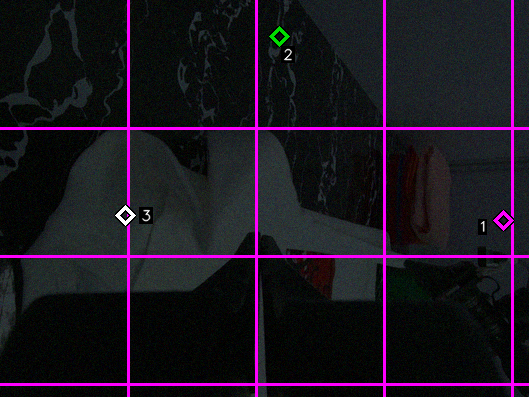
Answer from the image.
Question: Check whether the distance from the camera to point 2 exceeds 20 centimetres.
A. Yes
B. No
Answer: A

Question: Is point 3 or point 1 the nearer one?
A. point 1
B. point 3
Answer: B

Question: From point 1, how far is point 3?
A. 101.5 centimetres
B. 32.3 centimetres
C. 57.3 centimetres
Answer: A

